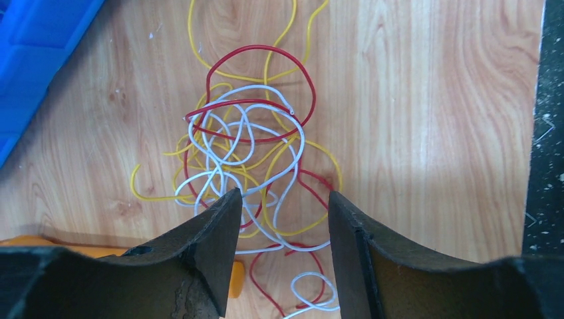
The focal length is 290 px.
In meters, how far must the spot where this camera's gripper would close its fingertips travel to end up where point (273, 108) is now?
0.066

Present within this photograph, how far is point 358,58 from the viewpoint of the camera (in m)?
0.172

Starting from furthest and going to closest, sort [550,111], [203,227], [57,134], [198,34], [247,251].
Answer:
[57,134], [247,251], [198,34], [550,111], [203,227]

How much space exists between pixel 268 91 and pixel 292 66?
0.074 ft

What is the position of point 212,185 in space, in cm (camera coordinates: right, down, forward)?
(-5.5, 1.7, 21.4)

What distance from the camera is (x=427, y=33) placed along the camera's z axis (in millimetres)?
161

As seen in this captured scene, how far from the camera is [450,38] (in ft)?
0.520

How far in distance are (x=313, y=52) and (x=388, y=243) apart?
0.133 meters

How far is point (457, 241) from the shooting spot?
179 millimetres

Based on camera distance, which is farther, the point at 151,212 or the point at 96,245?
the point at 96,245

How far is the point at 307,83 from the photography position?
0.600ft

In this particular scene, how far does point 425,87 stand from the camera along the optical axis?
16.7 cm

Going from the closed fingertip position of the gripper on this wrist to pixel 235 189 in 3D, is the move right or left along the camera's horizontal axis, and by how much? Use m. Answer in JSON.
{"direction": "left", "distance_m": 0.024}

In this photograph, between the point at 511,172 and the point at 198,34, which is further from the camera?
the point at 198,34

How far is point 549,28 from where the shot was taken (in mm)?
149

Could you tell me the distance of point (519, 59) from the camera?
153 millimetres

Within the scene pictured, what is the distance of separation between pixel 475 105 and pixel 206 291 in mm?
168

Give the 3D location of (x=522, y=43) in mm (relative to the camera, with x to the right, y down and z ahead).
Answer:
(125, -63, 151)

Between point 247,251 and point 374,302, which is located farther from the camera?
point 247,251

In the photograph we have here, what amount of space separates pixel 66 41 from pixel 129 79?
0.138 feet

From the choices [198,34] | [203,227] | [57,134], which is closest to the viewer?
[203,227]

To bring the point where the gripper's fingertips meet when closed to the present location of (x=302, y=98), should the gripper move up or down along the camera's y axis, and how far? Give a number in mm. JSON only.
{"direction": "up", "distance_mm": 58}

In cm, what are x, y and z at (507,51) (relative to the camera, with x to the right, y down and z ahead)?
(11.9, -6.0, 15.3)

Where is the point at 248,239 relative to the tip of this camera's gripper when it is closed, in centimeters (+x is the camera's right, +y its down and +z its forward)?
(-2.8, 4.1, 6.6)

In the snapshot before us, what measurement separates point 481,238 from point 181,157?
210 mm

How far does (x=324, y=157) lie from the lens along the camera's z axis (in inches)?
7.46

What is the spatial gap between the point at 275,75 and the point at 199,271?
0.143 meters
